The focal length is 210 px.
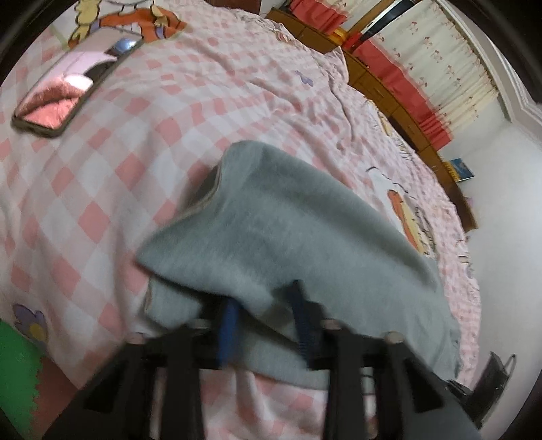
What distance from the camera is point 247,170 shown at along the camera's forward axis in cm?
11.7

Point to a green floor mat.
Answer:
(17, 366)

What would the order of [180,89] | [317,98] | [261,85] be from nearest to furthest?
[180,89]
[261,85]
[317,98]

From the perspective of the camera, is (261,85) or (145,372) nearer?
(145,372)

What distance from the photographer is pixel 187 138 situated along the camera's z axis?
0.116m

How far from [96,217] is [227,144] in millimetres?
98

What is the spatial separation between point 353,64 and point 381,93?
43.1cm

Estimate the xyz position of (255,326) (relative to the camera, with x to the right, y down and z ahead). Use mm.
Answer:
(-4, 56, 112)

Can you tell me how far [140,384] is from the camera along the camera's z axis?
0.150 feet

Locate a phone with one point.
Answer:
[68,91]

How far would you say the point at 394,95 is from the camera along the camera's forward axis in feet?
5.072

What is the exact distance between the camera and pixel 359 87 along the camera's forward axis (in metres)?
1.597

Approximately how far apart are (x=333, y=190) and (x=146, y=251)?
0.119 m

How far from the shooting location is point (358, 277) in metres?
0.146

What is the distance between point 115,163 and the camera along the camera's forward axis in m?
0.089

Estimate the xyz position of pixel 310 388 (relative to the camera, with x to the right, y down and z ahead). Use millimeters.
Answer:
(35, 116, 117)

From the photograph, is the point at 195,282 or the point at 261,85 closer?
the point at 195,282

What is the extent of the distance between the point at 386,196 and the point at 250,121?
28.0 centimetres

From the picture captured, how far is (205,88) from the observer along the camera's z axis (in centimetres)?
14.8
